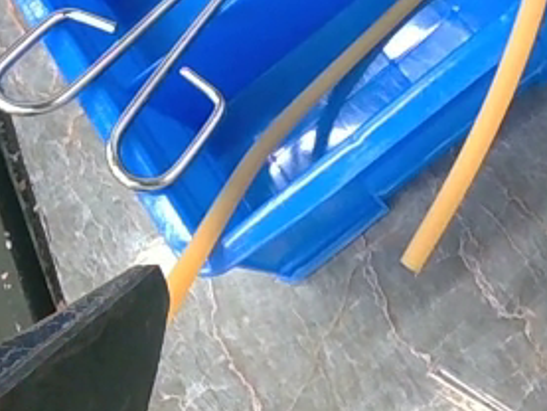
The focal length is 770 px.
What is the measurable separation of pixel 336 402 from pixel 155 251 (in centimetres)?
10.7

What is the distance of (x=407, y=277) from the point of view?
31.5 cm

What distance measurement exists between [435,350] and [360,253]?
0.051 m

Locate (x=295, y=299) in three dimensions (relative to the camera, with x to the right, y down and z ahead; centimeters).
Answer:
(1.0, 4.0, 33.1)

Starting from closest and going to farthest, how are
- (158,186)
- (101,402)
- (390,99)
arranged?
(101,402) → (158,186) → (390,99)

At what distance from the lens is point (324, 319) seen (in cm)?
32.5

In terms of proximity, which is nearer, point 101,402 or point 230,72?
point 101,402

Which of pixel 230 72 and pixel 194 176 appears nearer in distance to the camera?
pixel 194 176

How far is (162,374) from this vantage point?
34.7 centimetres

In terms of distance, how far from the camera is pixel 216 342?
0.341 meters

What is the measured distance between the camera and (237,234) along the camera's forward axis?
0.252 metres

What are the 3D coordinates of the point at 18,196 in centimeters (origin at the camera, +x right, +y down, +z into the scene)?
(-12.3, -0.5, 39.7)

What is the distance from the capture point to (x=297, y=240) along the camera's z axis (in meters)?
0.286

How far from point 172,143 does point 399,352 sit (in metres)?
0.122

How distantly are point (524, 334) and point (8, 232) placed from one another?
0.808ft

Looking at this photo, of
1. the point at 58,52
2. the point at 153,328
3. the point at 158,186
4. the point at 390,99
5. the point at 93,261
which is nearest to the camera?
the point at 153,328

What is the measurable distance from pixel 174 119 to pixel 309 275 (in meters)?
0.085

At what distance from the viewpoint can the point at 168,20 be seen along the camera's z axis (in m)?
0.342

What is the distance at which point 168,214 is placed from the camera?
0.856 ft

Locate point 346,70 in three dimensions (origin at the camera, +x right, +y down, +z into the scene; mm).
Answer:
(31, -57, 324)

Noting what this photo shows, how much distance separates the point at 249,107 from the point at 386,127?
0.370 ft

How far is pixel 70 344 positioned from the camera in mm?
112

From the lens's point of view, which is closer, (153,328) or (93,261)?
(153,328)
